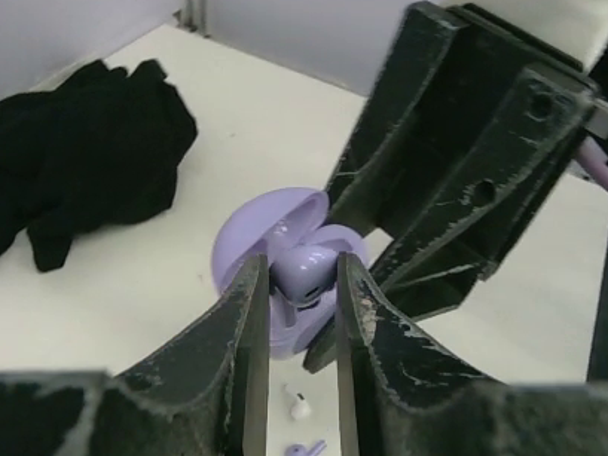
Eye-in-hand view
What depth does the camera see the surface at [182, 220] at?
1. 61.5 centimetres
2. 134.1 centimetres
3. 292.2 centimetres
1.
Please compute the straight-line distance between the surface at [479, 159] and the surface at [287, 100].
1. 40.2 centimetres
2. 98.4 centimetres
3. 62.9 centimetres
3.
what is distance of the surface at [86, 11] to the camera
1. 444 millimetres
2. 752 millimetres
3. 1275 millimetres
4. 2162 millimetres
2.
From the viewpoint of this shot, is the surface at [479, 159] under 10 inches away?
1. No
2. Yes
2.
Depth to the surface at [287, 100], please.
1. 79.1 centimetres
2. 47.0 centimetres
1.
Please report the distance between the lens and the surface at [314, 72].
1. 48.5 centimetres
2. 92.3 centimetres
2.
